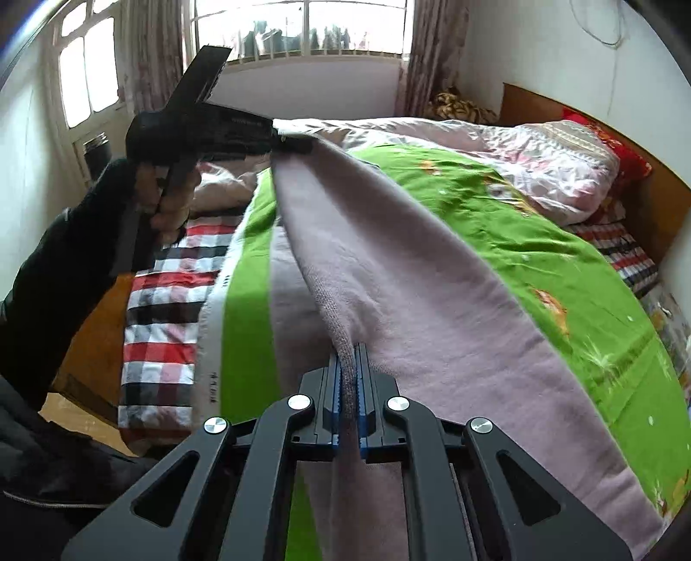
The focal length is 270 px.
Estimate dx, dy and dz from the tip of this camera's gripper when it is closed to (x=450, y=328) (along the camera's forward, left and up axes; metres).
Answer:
(0.018, -0.059, 0.011)

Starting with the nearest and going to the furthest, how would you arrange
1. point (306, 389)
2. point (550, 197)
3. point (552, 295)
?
point (306, 389) < point (552, 295) < point (550, 197)

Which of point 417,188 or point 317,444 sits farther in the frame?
point 417,188

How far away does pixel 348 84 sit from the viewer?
1538mm

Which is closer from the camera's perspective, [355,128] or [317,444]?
[317,444]

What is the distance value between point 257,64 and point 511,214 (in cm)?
183.7

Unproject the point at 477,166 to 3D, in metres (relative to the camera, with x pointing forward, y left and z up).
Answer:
(0.386, -0.223, 0.204)

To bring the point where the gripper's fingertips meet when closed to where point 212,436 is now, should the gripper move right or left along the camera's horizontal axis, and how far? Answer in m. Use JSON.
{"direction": "left", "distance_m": 0.038}

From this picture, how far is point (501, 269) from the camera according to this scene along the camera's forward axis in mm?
230

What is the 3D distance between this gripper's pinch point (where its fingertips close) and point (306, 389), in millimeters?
46

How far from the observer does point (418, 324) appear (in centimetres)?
14.9

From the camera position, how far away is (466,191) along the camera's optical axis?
0.326 metres

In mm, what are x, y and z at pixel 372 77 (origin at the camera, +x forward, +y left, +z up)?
(1546, -182, 1554)

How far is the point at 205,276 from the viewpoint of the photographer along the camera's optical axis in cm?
47.7

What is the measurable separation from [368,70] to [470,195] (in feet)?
6.172

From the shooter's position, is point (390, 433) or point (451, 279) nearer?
point (390, 433)

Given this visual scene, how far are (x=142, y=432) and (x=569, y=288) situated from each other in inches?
23.97

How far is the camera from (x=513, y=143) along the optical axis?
96.4 cm

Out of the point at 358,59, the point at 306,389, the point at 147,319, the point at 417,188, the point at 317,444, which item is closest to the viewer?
the point at 317,444

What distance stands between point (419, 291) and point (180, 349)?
0.397 meters

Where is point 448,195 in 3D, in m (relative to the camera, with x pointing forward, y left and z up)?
(0.306, -0.127, 0.113)

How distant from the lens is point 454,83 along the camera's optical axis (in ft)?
5.280

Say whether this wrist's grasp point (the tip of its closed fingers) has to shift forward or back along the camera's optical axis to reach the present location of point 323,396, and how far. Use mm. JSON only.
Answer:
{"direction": "back", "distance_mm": 48}

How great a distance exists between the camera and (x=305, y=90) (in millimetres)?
1478

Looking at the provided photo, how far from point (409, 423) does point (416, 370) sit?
6.8 centimetres

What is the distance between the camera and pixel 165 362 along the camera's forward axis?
0.347 metres

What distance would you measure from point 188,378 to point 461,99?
219.0 cm
